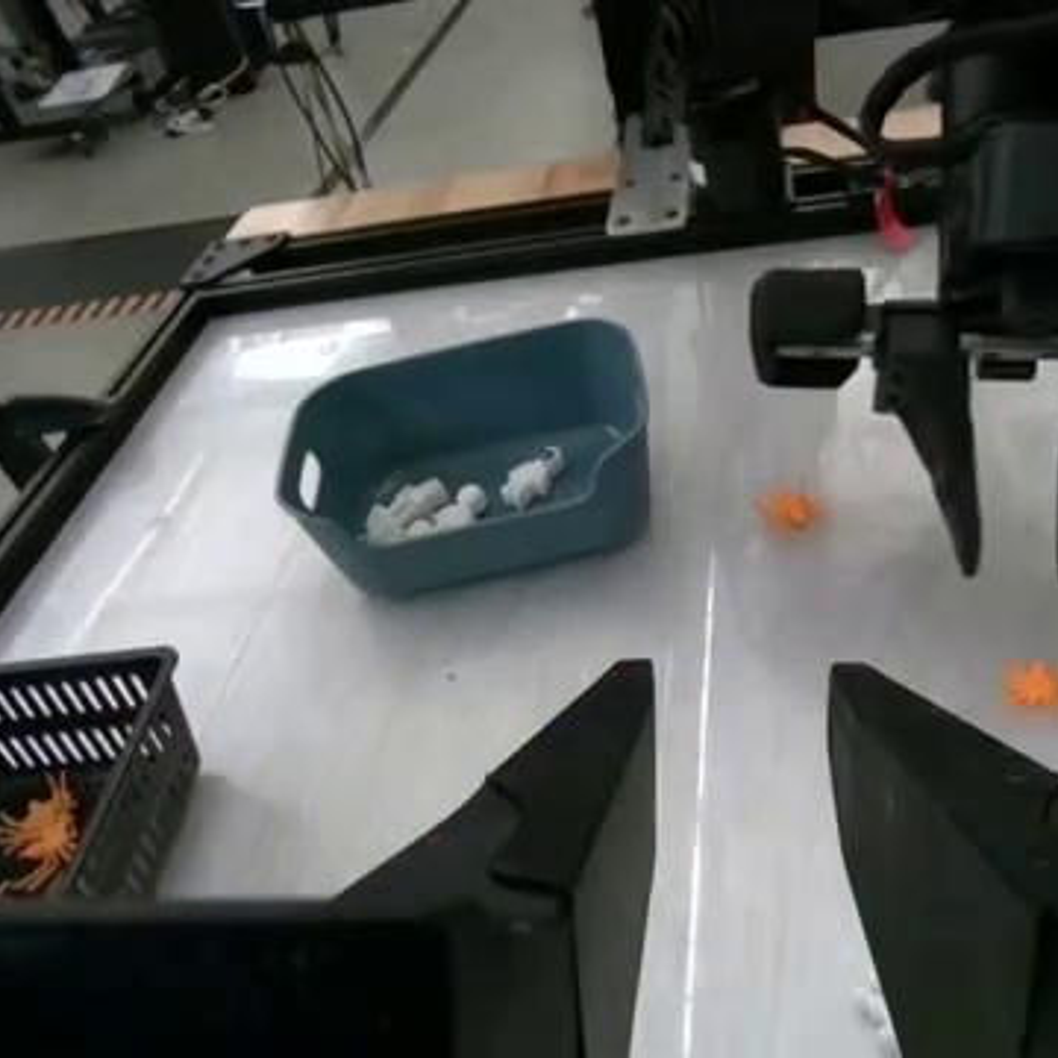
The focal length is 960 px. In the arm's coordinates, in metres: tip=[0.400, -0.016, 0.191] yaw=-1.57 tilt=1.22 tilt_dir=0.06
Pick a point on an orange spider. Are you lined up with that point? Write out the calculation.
Orange spider: pixel (789, 509)
Going straight down, the gripper lands: below the image
Offset right in the image ≈ 0.017 m
Offset up in the image ≈ 0.247 m
Image right, in the arm's axes = (cos(yaw), sin(yaw)) = (cos(-1.57), sin(-1.57)) = (0.001, -1.000)
Image up, in the arm's axes = (-sin(yaw), cos(yaw)) = (1.000, 0.001)
Move = offset right × image right + offset up × image up = 0.017 × (0.001, -1.000) + 0.247 × (1.000, 0.001) = (0.247, -0.017) m
New position = tip + move = (0.400, -0.016) + (0.247, -0.017) = (0.647, -0.033) m
Distance to move = √(0.247² + (-0.017)²) = 0.248 m
Lined up (within 0.02 m)? 0.248 ≥ 0.02, so no
